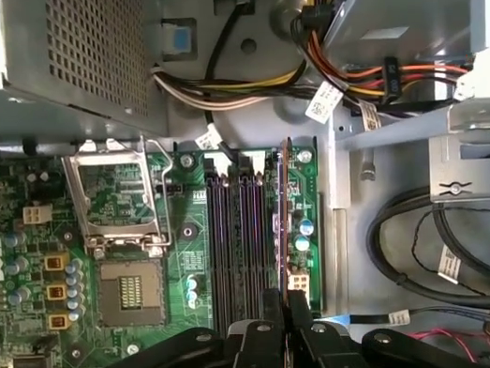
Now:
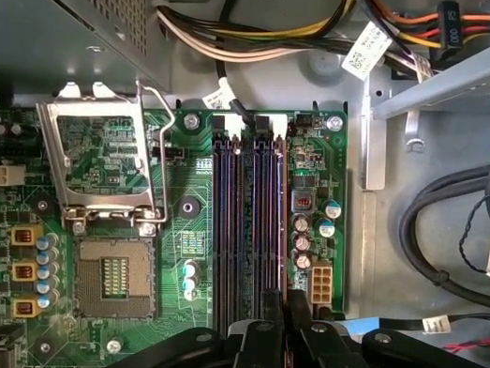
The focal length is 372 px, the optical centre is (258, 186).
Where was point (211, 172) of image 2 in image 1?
[205, 202]
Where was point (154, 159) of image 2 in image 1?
[157, 194]
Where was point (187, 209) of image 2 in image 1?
[187, 233]
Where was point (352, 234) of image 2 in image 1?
[326, 245]
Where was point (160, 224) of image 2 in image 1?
[166, 247]
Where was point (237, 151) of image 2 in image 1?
[226, 184]
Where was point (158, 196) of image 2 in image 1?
[163, 224]
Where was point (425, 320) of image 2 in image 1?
[391, 314]
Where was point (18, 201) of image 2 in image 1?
[47, 234]
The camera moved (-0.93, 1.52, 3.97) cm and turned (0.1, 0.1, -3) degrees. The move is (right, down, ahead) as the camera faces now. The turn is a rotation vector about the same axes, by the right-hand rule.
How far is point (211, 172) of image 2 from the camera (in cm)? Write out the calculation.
Same point in image 1: (205, 202)
Lens distortion: small
With the camera's turn undone = (205, 202) rotated by (-0.1, -0.1, 3) degrees = (204, 200)
Shift in y = 200 − 172 = 28 px
Pixels from centre = 200 − 186 = 14 px
Depth = (focal length × move down − pixels from centre × move ahead) ÷ shift = (372 × 1.52 − 14 × 3.97) ÷ 28 = (565.44 − 55.58) ÷ 28 = 509.86 ÷ 28 = 18.2 cm
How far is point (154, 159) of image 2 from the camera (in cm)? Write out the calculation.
Same point in image 1: (157, 194)
Lens distortion: small
With the camera's turn undone = (157, 194) rotated by (-0.1, -0.1, 3) degrees = (156, 189)
Shift in y = 189 − 159 = 30 px
Pixels from centre = 189 − 186 = 3 px
Depth = (focal length × move down − pixels from centre × move ahead) ÷ shift = (372 × 1.52 − 3 × 3.97) ÷ 30 = (565.44 − 11.91) ÷ 30 = 553.53 ÷ 30 = 18.5 cm
